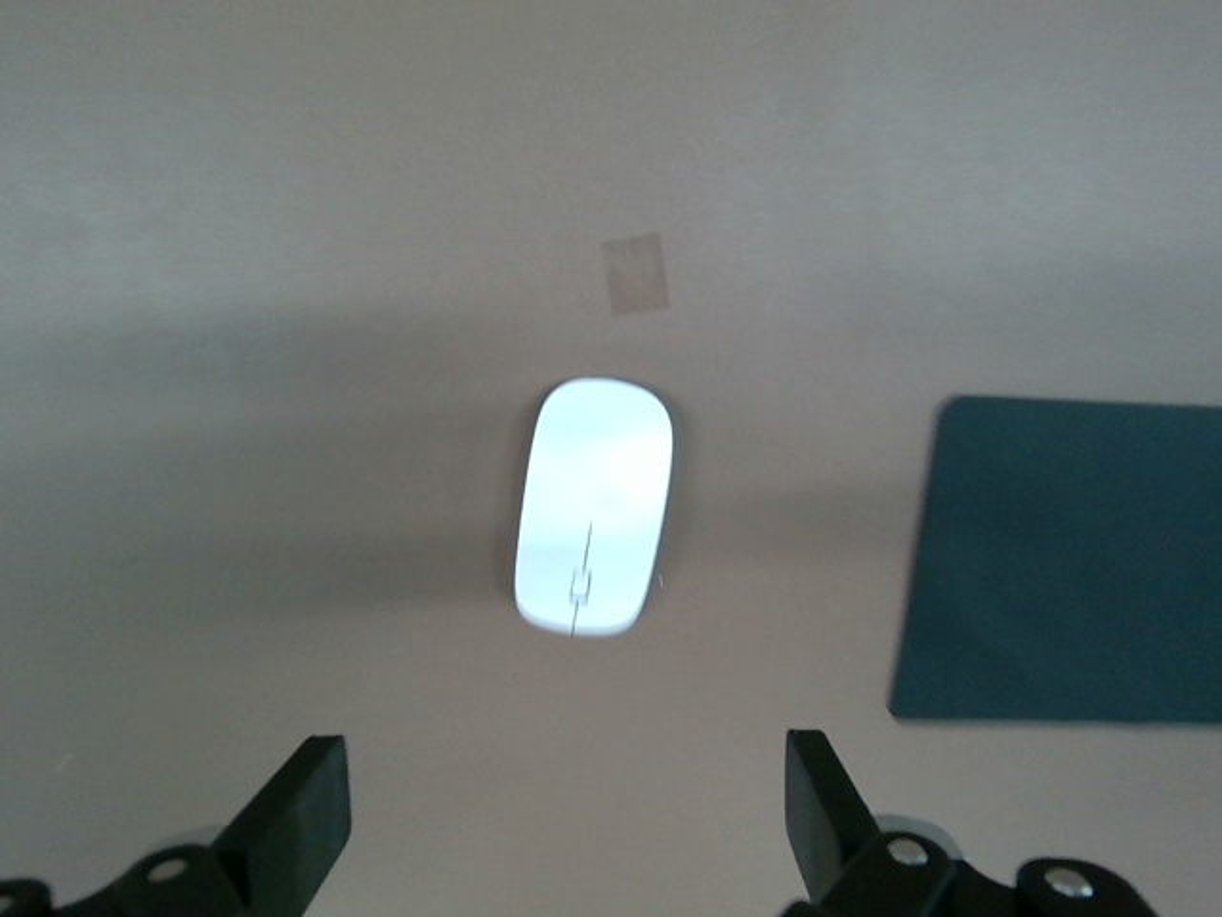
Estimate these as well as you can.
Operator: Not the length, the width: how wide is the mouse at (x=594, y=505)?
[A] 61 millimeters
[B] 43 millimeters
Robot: A
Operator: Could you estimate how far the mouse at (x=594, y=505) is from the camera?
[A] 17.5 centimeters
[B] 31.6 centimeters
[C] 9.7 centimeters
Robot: B
